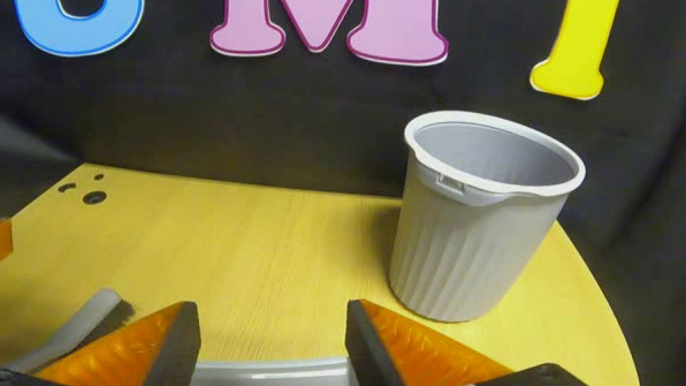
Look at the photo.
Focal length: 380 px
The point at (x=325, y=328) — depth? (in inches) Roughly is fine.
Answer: 17 in
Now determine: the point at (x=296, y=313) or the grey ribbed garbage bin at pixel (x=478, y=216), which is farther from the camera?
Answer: the point at (x=296, y=313)
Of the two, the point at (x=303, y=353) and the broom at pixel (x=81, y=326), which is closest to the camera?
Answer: the broom at pixel (x=81, y=326)
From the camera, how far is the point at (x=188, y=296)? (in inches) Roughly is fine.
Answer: 17 in
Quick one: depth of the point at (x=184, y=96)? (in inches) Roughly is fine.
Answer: 21 in
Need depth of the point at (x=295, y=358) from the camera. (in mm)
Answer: 385 mm
